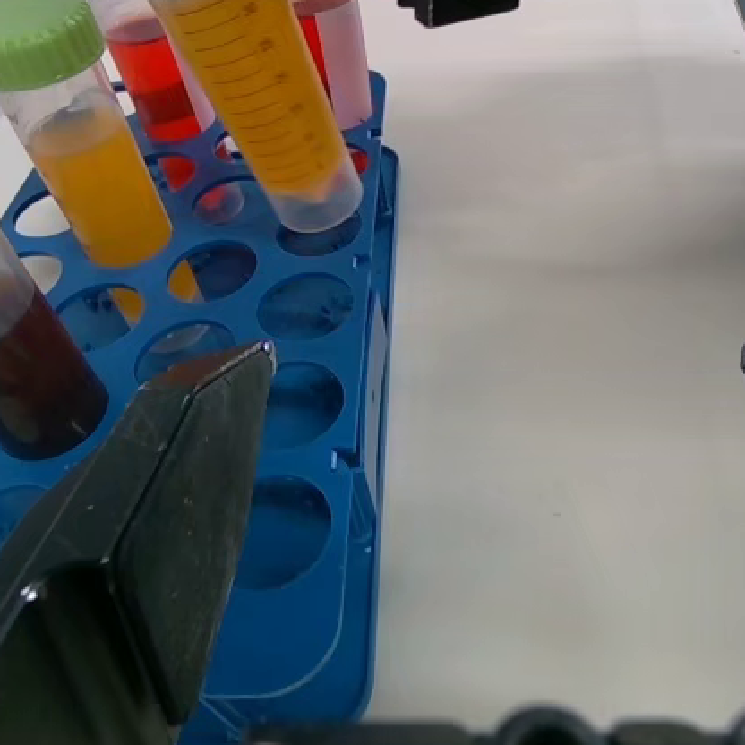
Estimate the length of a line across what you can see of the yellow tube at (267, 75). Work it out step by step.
Actual span ≈ 2.9 cm
Endpoints: (212, 105), (310, 53)
Apparent span = √((310 − 212)² + (105 − 53)²) = 111 px
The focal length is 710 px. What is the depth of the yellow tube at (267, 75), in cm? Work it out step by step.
Distance from the camera = focal length × actual span / apparent span = 710 × 2.9 / 111 = 18.5 cm
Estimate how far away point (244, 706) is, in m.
0.148
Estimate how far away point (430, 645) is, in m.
0.185
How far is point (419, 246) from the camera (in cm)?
29.0
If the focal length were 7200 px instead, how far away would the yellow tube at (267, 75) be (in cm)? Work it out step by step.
Distance from the camera = focal length × actual span / apparent span = 7200 × 2.9 / 111 = 188.1 cm
